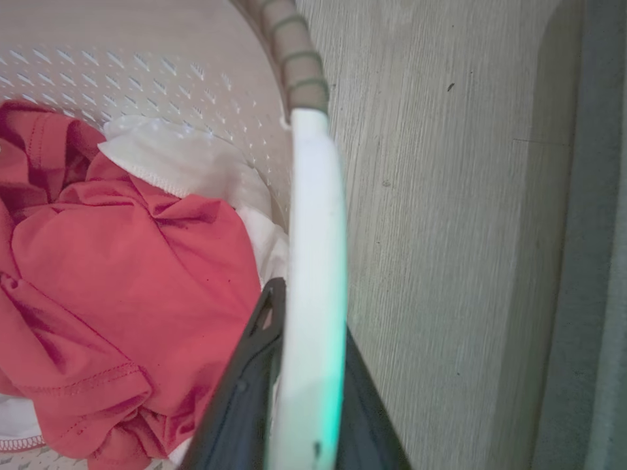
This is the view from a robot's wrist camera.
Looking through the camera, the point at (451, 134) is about 10.5 inches away.
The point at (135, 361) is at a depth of 6.4 inches.
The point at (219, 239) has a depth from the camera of 6.9 inches.
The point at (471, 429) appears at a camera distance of 9.6 inches.
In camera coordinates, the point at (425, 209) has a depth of 10.3 inches.
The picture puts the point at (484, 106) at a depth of 10.6 inches.
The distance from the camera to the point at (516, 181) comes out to 10.3 inches.
